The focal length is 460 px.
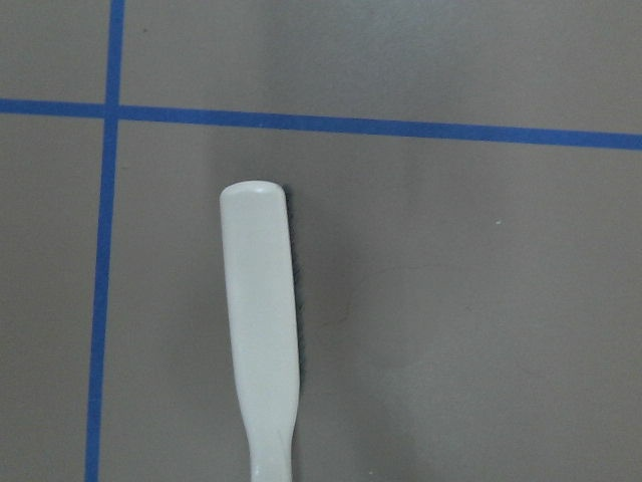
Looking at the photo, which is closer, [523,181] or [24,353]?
[523,181]

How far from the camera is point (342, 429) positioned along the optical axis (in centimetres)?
32.0

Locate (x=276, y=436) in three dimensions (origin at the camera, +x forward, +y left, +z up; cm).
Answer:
(29.7, 2.9, -12.6)

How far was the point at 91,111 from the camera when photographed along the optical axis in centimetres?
32.0

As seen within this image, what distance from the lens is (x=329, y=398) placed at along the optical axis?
0.320 metres

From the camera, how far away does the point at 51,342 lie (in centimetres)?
33.0

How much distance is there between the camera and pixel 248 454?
325mm

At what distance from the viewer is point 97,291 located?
12.88 inches

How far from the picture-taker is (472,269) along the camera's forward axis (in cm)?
30.9

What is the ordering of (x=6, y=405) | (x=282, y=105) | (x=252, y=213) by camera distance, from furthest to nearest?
1. (x=6, y=405)
2. (x=282, y=105)
3. (x=252, y=213)

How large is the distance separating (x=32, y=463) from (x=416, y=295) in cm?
30.2

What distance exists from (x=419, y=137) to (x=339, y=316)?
0.432ft

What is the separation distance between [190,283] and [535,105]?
259 millimetres

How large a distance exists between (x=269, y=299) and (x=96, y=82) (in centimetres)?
19.1

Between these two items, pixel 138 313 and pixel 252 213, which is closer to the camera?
pixel 252 213

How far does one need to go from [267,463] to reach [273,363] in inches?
2.59

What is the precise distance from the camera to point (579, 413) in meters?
0.309

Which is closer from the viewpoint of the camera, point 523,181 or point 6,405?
point 523,181

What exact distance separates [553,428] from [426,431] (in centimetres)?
8.4

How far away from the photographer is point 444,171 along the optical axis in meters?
0.307

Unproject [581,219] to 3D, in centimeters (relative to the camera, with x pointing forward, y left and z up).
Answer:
(30.3, -16.9, 1.3)

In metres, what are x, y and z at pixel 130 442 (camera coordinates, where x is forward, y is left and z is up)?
(0.331, 0.137, -0.145)

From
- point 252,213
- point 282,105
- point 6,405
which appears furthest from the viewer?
point 6,405
